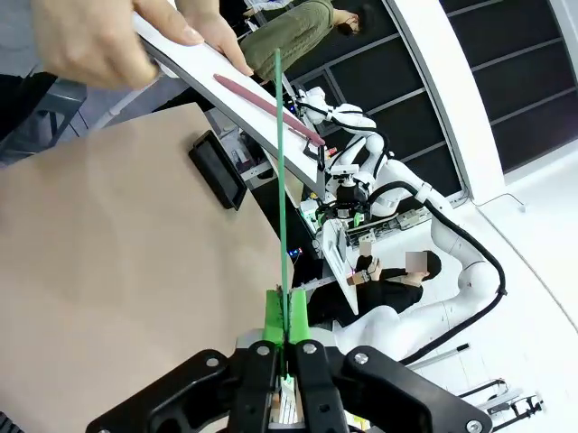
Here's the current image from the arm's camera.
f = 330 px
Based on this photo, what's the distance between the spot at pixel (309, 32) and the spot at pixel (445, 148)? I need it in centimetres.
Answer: 342.8cm
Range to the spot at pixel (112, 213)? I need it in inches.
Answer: 16.9in
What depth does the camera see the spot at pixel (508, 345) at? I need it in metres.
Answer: 2.403m
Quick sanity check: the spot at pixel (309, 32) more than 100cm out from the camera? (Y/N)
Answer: Y
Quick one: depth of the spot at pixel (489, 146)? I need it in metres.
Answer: 4.353m
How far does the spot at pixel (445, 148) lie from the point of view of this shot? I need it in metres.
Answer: 4.622m
